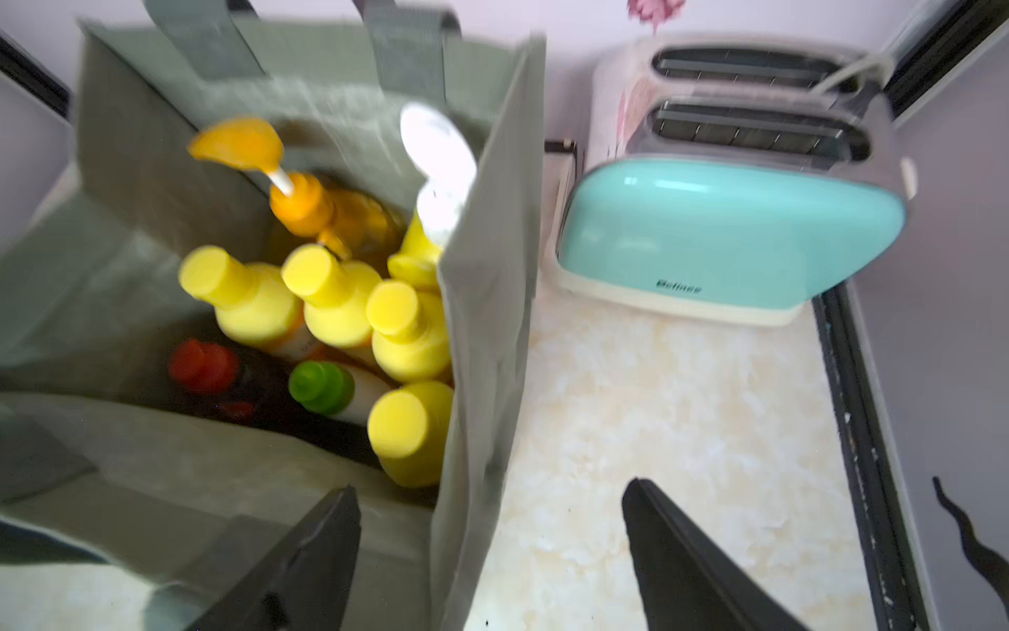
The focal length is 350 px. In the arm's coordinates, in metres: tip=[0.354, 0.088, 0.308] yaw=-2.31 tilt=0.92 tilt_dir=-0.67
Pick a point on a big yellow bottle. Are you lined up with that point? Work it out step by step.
Big yellow bottle: at (411, 413)
Spot straight below the gripper: (516, 493)
Offset right in the image ≈ -0.044 m
Offset up in the image ≈ 0.033 m
Image right, in the arm's axes = (cos(yaw), sin(yaw)) = (cos(-2.31), sin(-2.31)) = (-0.674, -0.739)
Image up, in the arm's axes = (-sin(yaw), cos(yaw)) = (0.739, -0.674)
Move = offset right * image right + offset up * image up = -0.044 * (-0.674, -0.739) + 0.033 * (0.739, -0.674) = (0.054, 0.010) m
Goal = tip + move = (0.354, 0.088) + (0.054, 0.010) = (0.408, 0.098) m
Length of the move = sqrt(0.054^2 + 0.010^2) = 0.055 m
Lined up (within 0.02 m)? 0.055 >= 0.02, so no
